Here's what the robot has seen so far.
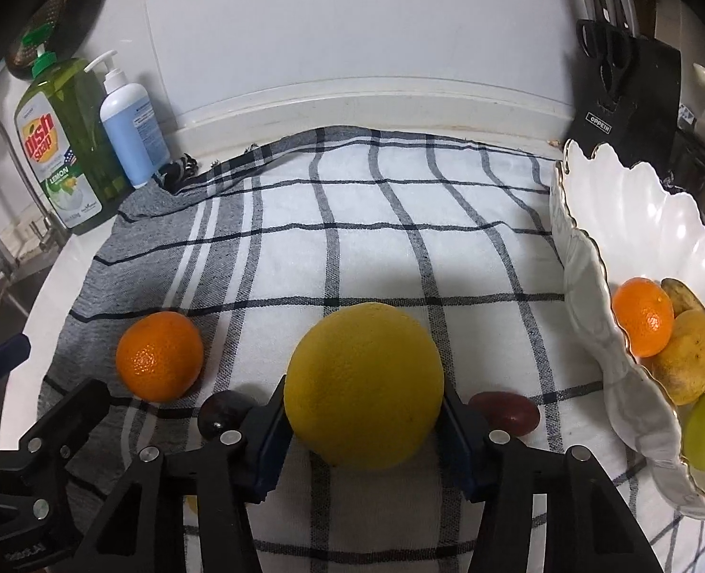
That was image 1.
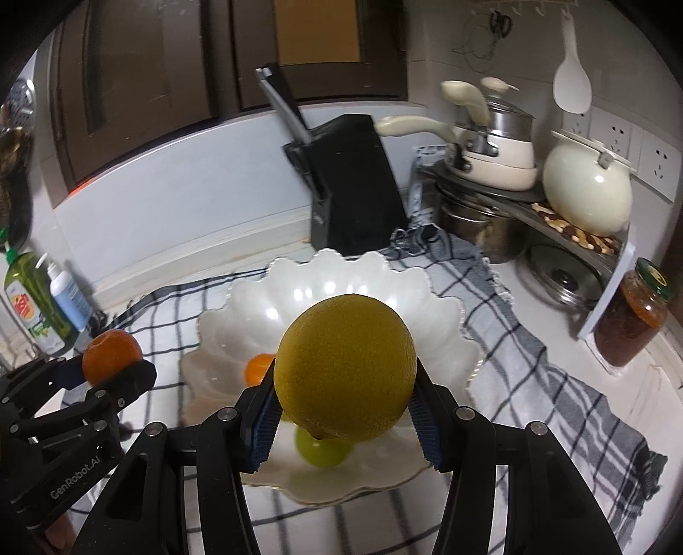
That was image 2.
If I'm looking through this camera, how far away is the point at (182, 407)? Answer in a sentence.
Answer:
From the viewpoint of this photo, the point at (182, 407) is 0.247 metres away.
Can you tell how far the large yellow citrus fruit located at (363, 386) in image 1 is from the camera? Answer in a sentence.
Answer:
From where the picture was taken, the large yellow citrus fruit located at (363, 386) in image 1 is about 0.080 metres away.
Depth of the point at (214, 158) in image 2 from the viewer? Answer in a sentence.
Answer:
The depth at the point at (214, 158) in image 2 is 0.357 metres.
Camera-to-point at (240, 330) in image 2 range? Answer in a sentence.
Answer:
In camera coordinates, the point at (240, 330) in image 2 has a depth of 0.295 metres.
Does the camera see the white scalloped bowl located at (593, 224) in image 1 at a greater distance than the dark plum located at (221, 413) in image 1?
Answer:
yes
